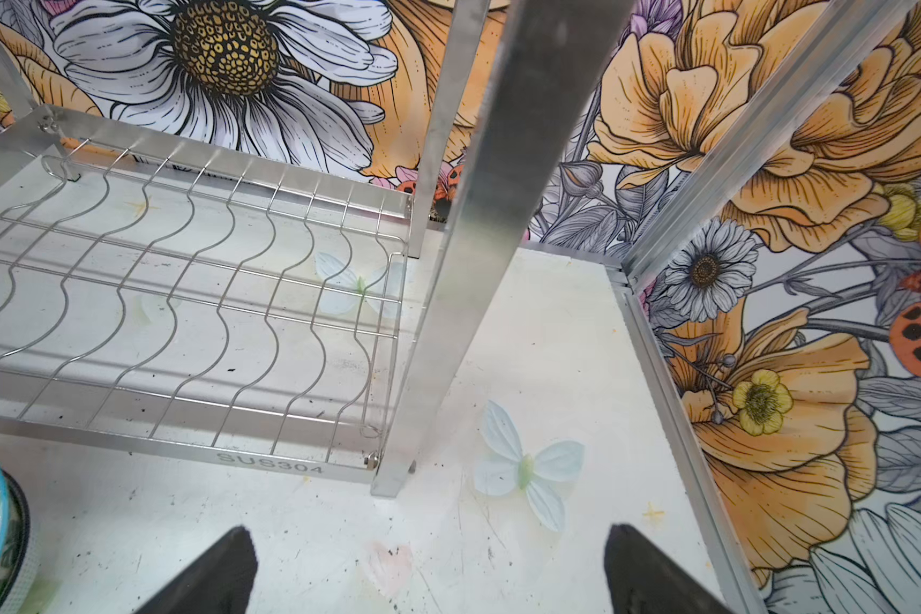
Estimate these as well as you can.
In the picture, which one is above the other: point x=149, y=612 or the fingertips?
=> The fingertips
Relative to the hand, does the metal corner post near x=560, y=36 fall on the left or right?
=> Right
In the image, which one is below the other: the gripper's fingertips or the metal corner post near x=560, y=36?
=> The gripper's fingertips
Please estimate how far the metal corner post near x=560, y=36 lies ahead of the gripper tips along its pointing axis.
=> ~2.0 centimetres
